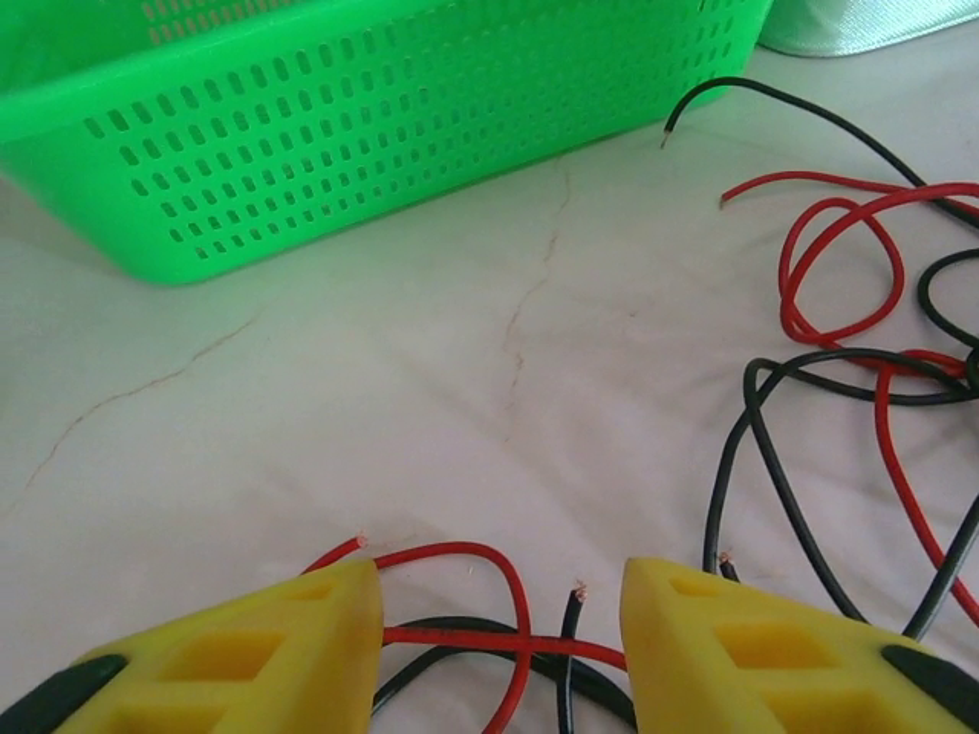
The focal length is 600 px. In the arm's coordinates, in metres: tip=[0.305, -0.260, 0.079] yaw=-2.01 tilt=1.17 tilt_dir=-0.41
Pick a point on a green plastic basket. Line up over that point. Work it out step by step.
Green plastic basket: pixel (205, 136)
Spot straight below the gripper: (523, 684)
Gap right in the image ≈ -0.092 m
Gap up in the image ≈ 0.146 m
Image right, in the arm's axes = (cos(yaw), sin(yaw)) = (cos(-2.01), sin(-2.01)) = (-0.425, -0.905)
Image up, in the arm's axes = (-sin(yaw), cos(yaw)) = (0.905, -0.425)
Move = gap right · image right + gap up · image up = -0.092 · (-0.425, -0.905) + 0.146 · (0.905, -0.425) = (0.171, 0.021) m
New position = tip + move = (0.305, -0.260) + (0.171, 0.021) = (0.476, -0.239) m
Distance to move = √(0.171² + 0.021²) = 0.172 m
Lined up before moving (within 0.02 m)? 0.172 ≥ 0.02, so no
